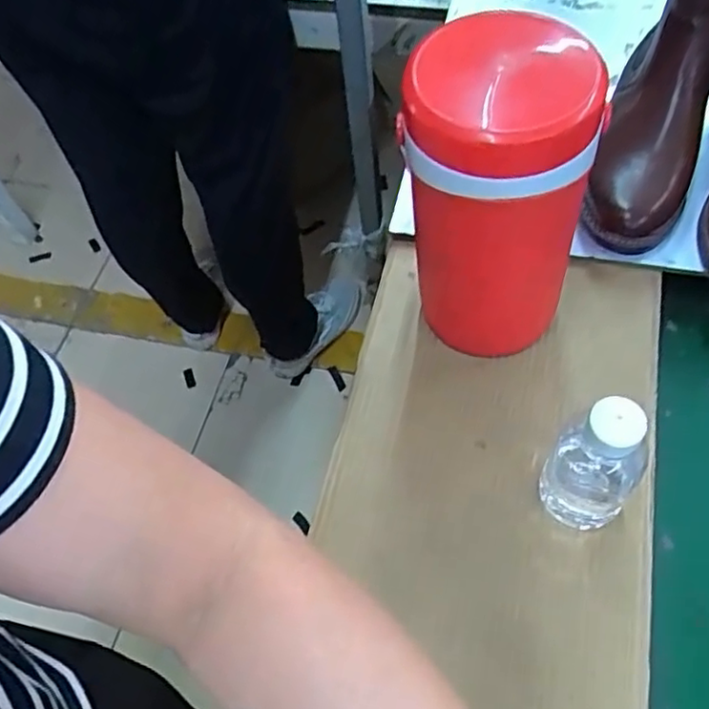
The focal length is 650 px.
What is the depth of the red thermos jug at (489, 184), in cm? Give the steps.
Edges: (529, 11), (445, 344)
Real size ≈ 25.3 cm
Size in the image = √((529 - 445)² + (344 - 11)²) = 343 px
Distance = focal length · real size / size in the image = 650 · 25.3 / 343 = 47.9 cm
